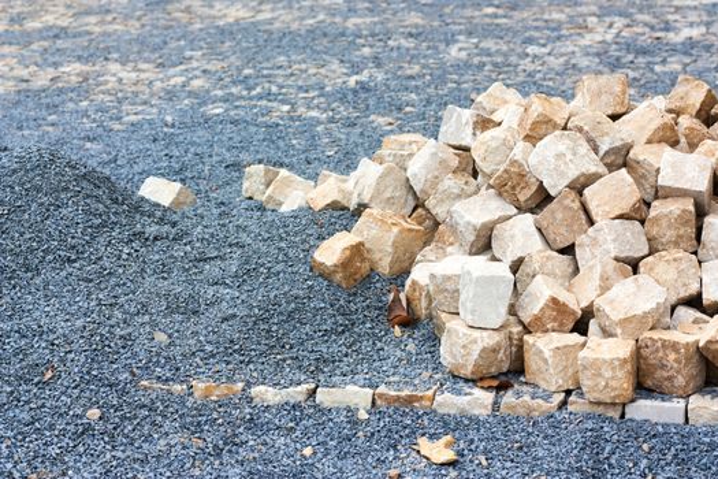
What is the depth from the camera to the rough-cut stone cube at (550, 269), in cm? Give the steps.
Edge pixels: (515, 277), (576, 264)
Actual size across the line of sight ≈ 28.1 cm
Size in pixels = √((576 - 515)² + (277 - 264)²) = 62 px
Focal length ≈ 1050 px
Depth = focal length · actual size / size in pixels = 1050 · 28.1 / 62 = 475.9 cm
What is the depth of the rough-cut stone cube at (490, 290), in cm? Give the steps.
Edge pixels: (486, 260), (486, 329)
Actual size across the line of sight ≈ 29.4 cm
Size in pixels = 329 - 260 = 69 px
Depth = focal length · actual size / size in pixels = 1050 · 29.4 / 69 = 447.4 cm
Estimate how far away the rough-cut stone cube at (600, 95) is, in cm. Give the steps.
Edge pixels: (571, 102), (630, 102)
Actual size across the line of sight ≈ 30.3 cm
Size in pixels = 630 - 571 = 59 px
Depth = focal length · actual size / size in pixels = 1050 · 30.3 / 59 = 539.2 cm
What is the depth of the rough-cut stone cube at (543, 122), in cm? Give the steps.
Edge pixels: (534, 94), (534, 145)
Actual size across the line of sight ≈ 24.5 cm
Size in pixels = 145 - 94 = 51 px
Depth = focal length · actual size / size in pixels = 1050 · 24.5 / 51 = 504.4 cm
